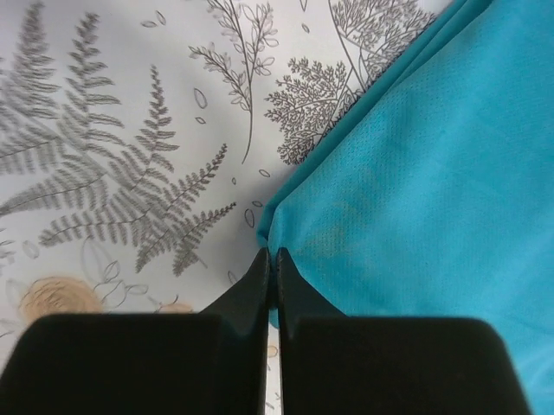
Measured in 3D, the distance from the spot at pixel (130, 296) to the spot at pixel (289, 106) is 0.124 m.
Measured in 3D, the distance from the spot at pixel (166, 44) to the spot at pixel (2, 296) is 0.147 m.
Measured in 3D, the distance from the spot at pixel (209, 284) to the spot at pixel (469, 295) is 0.135 m.
